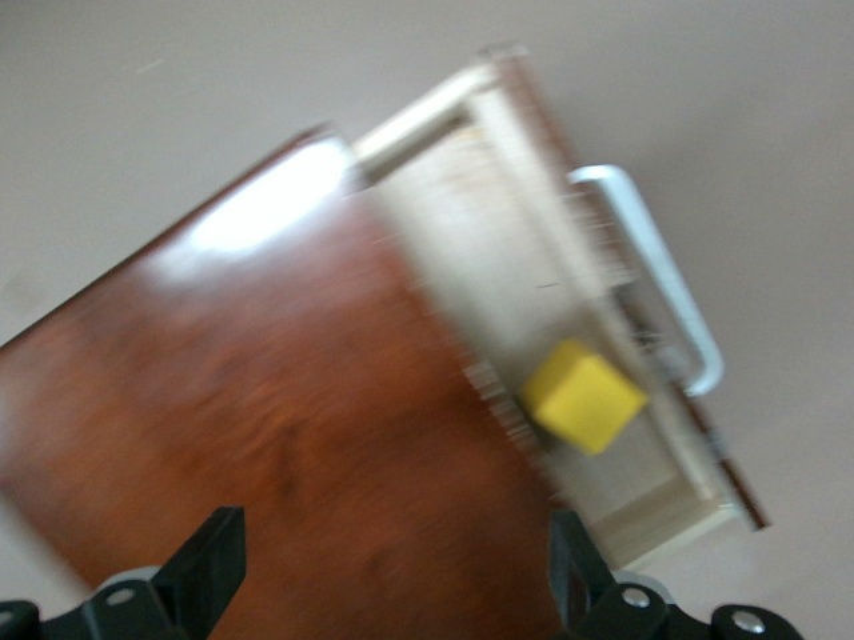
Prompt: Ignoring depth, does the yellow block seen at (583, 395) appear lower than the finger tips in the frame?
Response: No.

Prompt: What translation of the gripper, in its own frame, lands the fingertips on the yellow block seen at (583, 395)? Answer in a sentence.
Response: The arm brings its fingertips to the yellow block seen at (583, 395) by translating the gripper 10.2 cm right, 0.7 cm up and 14.9 cm forward.

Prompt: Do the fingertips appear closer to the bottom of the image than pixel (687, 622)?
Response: No.

